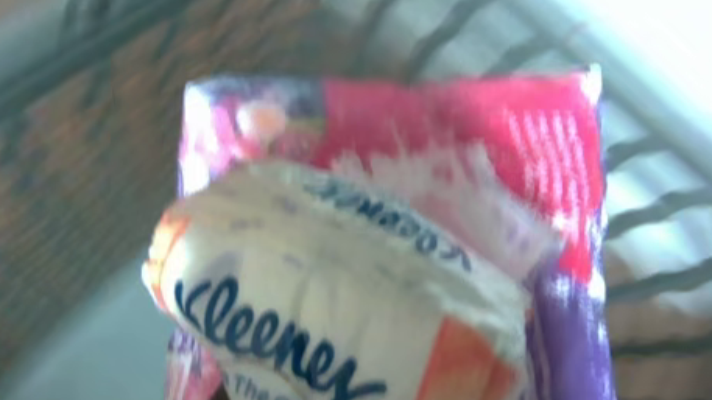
Which of pixel (669, 340) and pixel (148, 49) is at the greater distance from the camera? Pixel (669, 340).
distance camera pixel (281, 375)
I need it in millimeters. About 65 mm.
Find which of pixel (63, 380) and pixel (74, 223) lies farther from the camera. Pixel (63, 380).
Let me know whether pixel (201, 70) is farther from the camera than 600 mm. No.
Does pixel (33, 175) sit beyond the 400 mm mark from the camera? No.
What's the 3D distance pixel (669, 340) to pixel (63, 380), in millimeters? About 352 mm.
